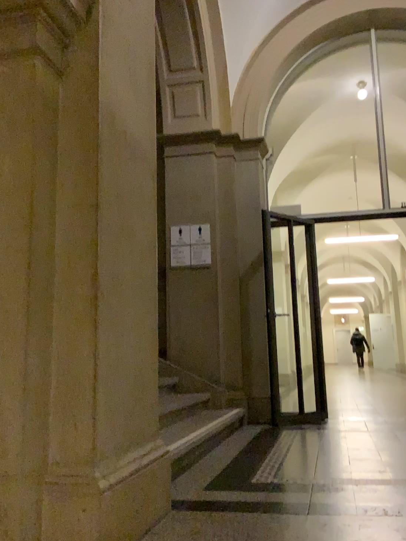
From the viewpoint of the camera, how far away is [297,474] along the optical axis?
3201 mm

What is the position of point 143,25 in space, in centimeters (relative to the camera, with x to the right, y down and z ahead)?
(-28, -116, 275)

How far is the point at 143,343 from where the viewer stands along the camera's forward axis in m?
2.55

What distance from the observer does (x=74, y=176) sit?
2.12 m

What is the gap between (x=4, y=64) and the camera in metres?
2.02

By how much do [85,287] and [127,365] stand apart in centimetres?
46

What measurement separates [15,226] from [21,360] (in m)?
0.43

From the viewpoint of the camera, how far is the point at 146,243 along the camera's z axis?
8.67 feet

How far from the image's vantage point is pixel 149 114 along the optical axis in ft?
9.05

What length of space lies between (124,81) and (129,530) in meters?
1.83

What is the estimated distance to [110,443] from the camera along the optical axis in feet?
6.90

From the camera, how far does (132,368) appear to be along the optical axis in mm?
2427

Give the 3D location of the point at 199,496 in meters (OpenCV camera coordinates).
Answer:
(-0.01, 1.04, 2.80)

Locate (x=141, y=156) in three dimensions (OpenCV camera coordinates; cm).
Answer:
(-28, -52, 267)

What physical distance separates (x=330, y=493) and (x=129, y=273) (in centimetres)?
139

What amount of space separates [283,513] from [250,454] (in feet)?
4.12

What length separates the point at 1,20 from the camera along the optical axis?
6.66 ft
